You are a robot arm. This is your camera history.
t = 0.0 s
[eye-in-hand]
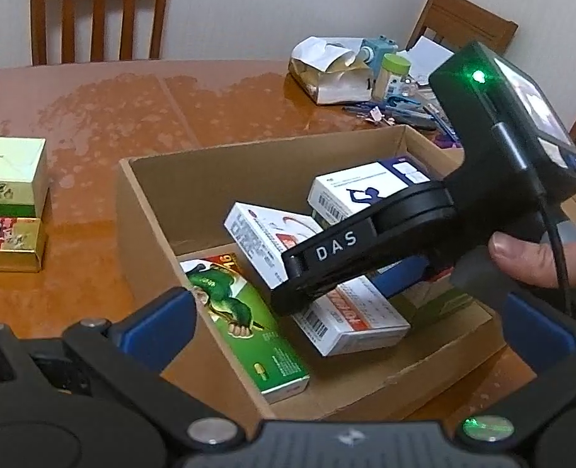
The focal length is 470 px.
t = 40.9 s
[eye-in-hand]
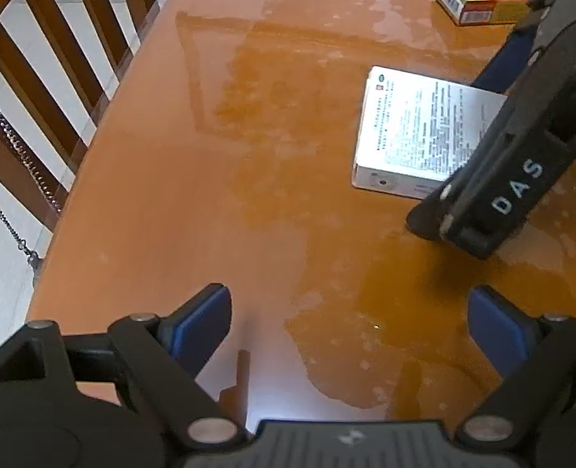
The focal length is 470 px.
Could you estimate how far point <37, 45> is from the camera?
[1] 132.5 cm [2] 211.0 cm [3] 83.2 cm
1
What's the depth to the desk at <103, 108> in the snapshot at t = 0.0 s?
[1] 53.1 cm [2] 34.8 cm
1
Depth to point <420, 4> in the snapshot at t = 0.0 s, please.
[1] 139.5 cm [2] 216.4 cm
1
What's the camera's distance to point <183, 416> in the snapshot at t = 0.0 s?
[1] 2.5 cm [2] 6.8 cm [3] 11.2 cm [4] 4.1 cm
2
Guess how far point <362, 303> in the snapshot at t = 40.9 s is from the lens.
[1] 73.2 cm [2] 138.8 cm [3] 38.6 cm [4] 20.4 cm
4
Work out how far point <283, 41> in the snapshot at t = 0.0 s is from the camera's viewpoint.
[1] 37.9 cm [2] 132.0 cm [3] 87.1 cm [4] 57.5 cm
2
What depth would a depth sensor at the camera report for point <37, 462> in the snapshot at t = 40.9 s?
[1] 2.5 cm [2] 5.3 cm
2
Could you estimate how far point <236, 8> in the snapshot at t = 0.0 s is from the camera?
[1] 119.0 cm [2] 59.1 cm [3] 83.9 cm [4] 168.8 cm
1
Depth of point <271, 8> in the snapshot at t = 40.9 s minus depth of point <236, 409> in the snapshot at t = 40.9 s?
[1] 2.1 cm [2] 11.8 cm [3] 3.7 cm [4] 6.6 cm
2
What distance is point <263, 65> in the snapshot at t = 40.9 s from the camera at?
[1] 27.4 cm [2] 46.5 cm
1
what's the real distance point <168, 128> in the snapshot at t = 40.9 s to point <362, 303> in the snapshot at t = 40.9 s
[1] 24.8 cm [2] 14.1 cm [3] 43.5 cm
2
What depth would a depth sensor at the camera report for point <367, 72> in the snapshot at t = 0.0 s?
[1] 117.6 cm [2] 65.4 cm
2
